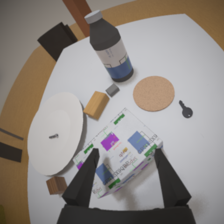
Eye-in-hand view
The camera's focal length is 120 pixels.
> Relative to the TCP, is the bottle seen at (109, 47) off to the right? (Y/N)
N
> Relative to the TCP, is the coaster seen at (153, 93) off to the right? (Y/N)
Y
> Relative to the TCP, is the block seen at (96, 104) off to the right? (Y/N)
N
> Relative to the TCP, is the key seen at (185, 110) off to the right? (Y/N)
Y
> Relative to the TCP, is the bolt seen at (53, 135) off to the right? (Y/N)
N
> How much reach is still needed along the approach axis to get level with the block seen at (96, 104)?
About 132mm along the axis.
